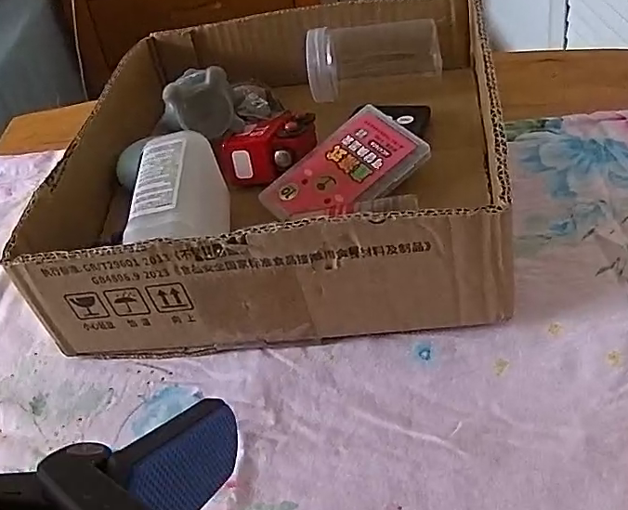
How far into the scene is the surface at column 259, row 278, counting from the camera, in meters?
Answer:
0.318
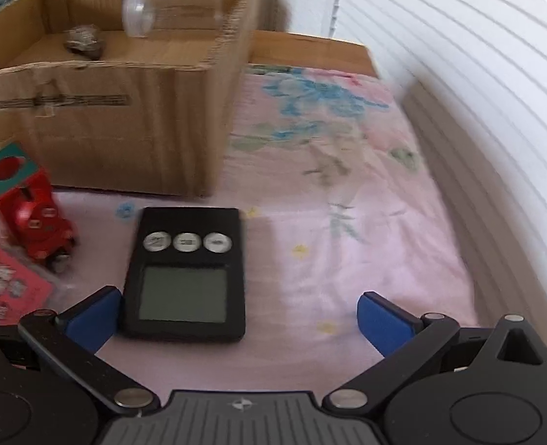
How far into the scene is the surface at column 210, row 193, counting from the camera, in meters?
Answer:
0.185
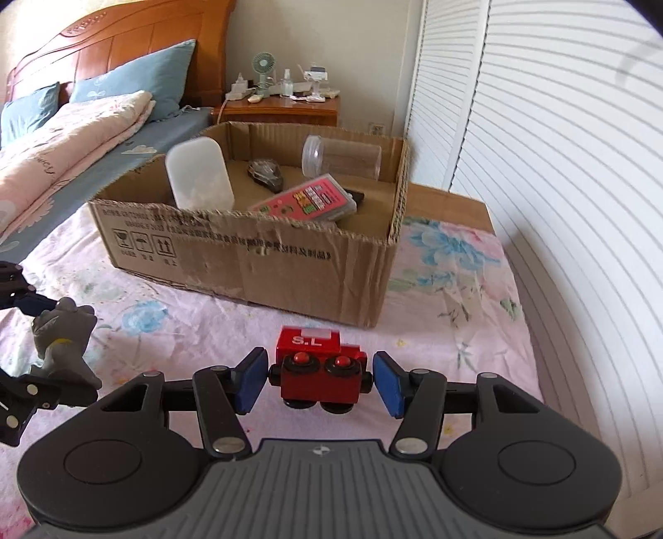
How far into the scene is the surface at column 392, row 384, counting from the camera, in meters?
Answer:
0.100
